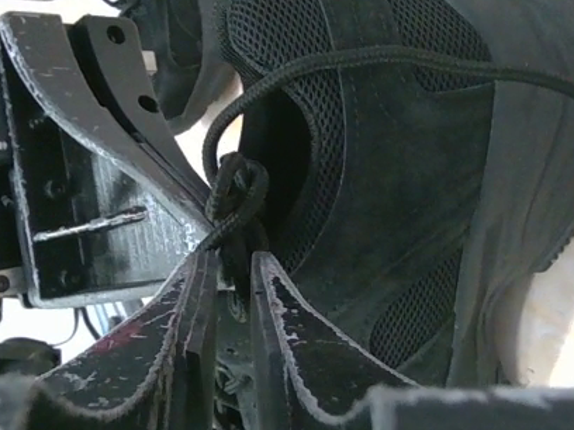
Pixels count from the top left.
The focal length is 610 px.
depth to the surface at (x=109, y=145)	0.174 m.
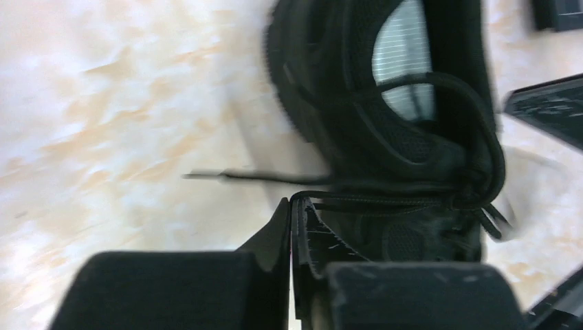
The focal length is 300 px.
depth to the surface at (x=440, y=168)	0.144 m.
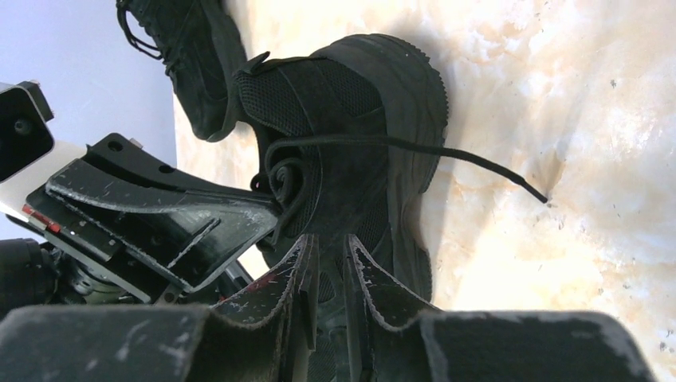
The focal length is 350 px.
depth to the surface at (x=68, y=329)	0.032 m.
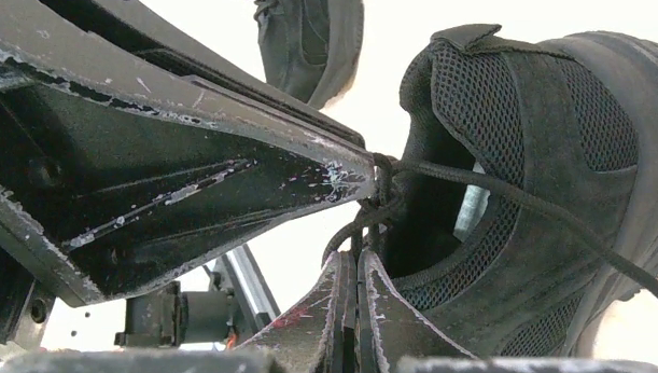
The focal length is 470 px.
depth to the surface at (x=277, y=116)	0.120 m.
